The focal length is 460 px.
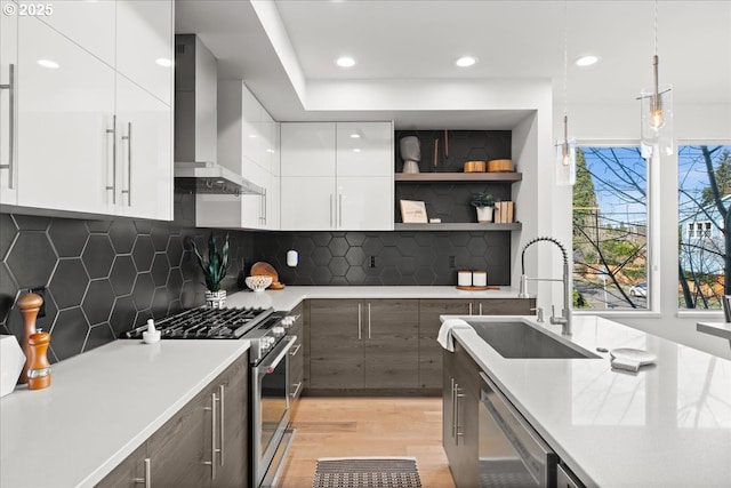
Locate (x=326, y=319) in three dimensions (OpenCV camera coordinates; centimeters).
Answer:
(-33, 62, 380)

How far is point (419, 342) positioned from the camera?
3.81 metres

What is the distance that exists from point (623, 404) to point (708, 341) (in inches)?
169

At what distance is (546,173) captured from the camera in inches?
150

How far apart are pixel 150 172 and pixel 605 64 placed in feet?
10.9

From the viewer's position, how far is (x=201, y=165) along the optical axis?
7.00ft

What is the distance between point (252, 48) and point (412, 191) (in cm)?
227

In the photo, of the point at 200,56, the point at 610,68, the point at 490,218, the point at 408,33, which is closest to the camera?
the point at 200,56

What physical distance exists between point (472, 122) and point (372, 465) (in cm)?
297

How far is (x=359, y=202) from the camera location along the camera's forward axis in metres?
4.12

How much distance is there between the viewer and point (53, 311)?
167cm

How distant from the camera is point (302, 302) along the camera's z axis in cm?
377

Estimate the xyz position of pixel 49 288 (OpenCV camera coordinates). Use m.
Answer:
(-1.14, 0.16, 1.66)

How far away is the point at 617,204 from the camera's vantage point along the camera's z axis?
15.0 ft

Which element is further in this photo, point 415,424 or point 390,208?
point 390,208

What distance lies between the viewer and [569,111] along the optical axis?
14.8 ft

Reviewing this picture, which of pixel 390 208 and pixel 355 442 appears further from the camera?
pixel 390 208

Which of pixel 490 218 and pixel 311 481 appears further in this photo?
pixel 490 218

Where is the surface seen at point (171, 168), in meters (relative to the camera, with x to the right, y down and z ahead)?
(-0.81, -0.31, 1.92)

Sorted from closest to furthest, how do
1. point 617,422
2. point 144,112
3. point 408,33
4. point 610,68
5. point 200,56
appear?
point 617,422 → point 144,112 → point 200,56 → point 408,33 → point 610,68

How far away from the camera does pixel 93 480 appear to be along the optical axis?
86 cm

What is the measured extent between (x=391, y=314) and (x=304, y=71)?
2059 millimetres

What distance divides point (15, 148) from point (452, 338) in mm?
1855
